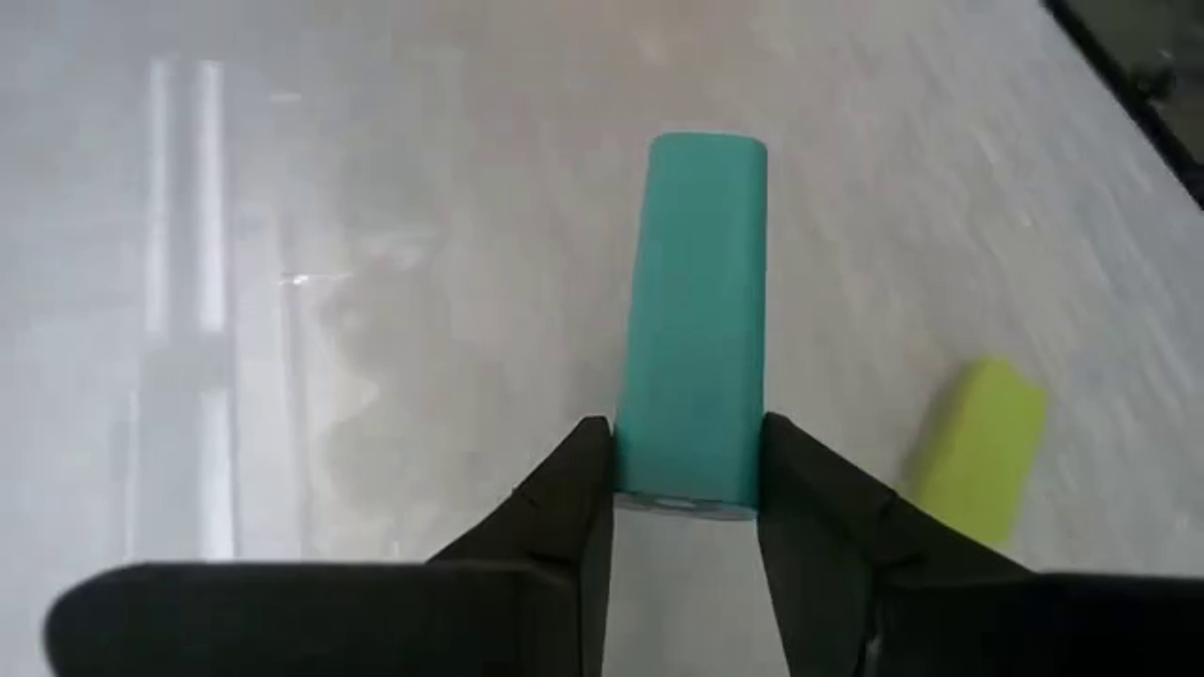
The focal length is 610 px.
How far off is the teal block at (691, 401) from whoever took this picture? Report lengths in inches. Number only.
3.6

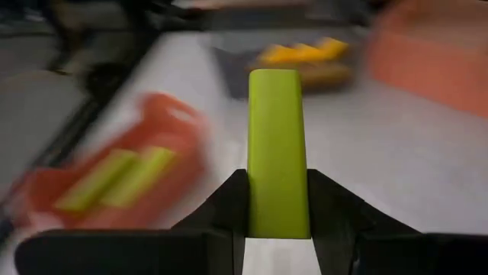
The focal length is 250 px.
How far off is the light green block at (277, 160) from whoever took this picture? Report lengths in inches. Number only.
3.9

